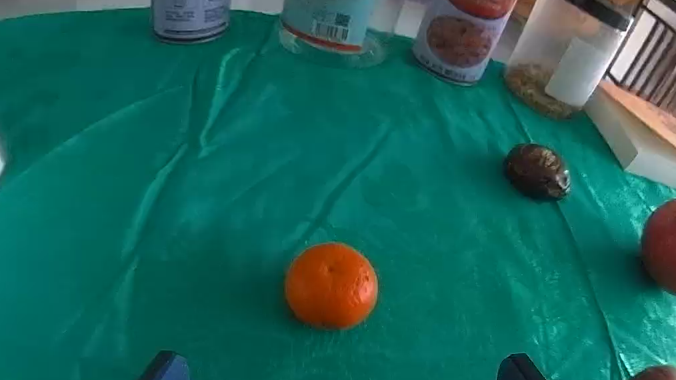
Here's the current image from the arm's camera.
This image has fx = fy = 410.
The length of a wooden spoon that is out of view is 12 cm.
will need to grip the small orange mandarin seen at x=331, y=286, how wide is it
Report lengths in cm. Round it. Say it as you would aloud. Four centimetres.
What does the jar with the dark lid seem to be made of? Clear plastic or glass
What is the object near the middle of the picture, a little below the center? It is a mandarin.
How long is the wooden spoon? The wooden spoon is 12 cm long.
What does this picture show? An orange mandarin and a dark, wrinkled oval item sit on a shiny green covering, with cans and clear containers along the back and part of a reddish round object at the right edge.
